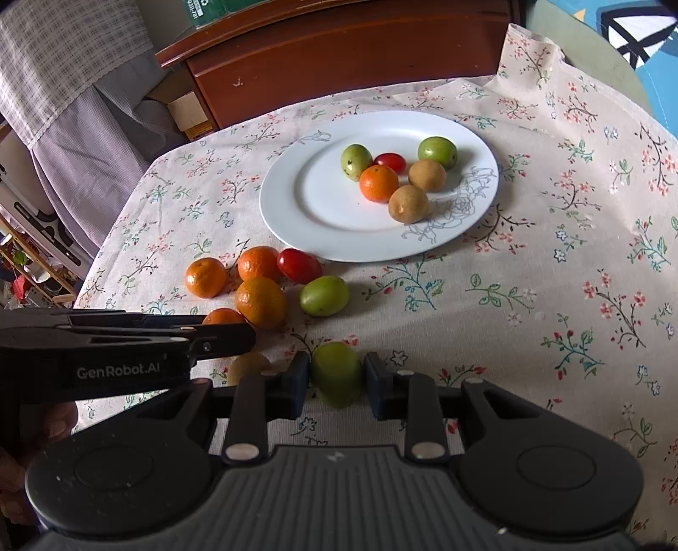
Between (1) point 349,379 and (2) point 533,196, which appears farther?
(2) point 533,196

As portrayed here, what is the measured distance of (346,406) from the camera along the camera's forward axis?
14.5 centimetres

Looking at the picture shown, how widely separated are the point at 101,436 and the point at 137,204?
1.365ft

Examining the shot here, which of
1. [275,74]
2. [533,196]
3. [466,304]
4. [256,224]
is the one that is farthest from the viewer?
[275,74]

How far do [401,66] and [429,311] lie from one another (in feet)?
1.082

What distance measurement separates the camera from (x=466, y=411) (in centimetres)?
7.8

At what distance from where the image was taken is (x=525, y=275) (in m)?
0.175

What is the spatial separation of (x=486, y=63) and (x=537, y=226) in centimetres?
27.4

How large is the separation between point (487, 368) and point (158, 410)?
0.153 meters

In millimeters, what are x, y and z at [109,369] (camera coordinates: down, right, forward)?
(27, -73, 81)

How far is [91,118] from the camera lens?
1.330ft

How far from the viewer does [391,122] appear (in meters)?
0.294

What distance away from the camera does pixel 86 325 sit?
14.0 centimetres

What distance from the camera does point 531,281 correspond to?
0.562 feet

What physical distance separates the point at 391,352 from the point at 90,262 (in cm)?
93.9

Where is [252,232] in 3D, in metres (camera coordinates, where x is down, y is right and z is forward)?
(-0.046, -0.070, 0.262)

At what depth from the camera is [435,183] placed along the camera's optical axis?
220mm

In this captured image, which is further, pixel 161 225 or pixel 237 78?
pixel 237 78

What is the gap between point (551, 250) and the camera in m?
0.176

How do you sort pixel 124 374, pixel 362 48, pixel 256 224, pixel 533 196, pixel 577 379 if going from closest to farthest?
pixel 124 374 → pixel 577 379 → pixel 533 196 → pixel 256 224 → pixel 362 48

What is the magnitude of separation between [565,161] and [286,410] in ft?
1.021

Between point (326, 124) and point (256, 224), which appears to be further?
point (326, 124)

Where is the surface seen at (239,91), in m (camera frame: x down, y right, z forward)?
(-0.269, -0.133, 0.364)
